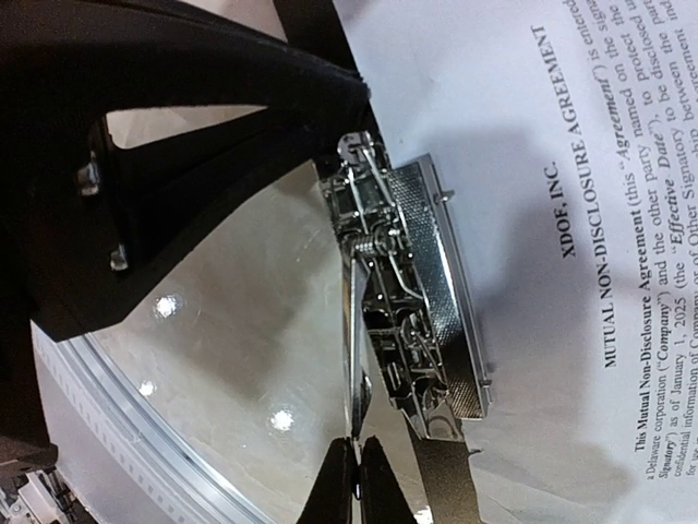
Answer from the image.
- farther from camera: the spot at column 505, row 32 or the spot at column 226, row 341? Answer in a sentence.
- Of the two, the spot at column 505, row 32 and the spot at column 226, row 341, the farther is the spot at column 226, row 341.
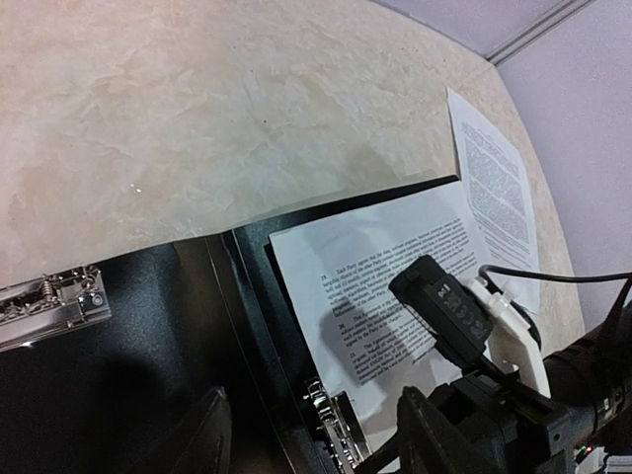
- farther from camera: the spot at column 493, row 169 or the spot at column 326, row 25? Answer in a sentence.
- Of the two, the spot at column 493, row 169 and the spot at column 326, row 25, the farther is the spot at column 493, row 169.
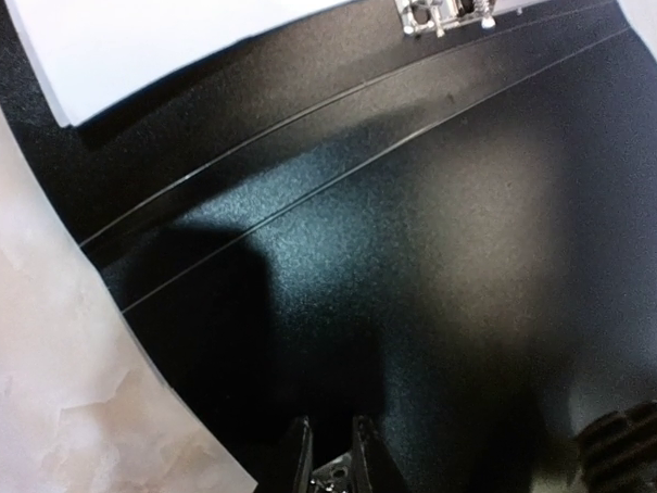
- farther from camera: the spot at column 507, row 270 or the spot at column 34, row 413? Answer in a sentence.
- Of the two, the spot at column 507, row 270 and the spot at column 34, row 413, the farther is the spot at column 507, row 270.
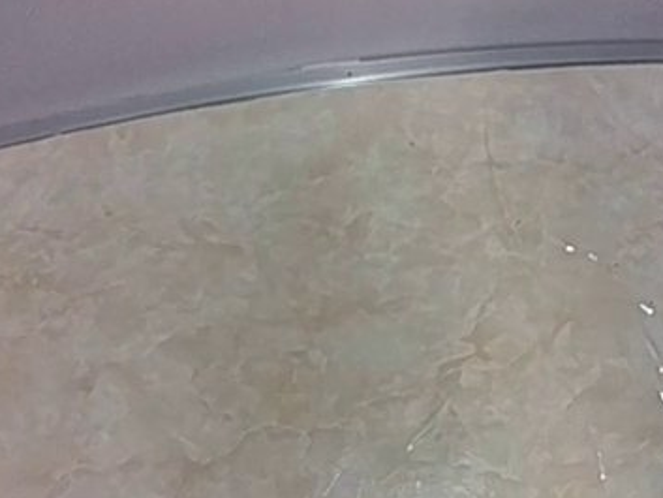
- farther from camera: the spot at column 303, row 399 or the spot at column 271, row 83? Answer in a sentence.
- Of the two, the spot at column 303, row 399 and the spot at column 271, row 83, the farther is the spot at column 271, row 83.
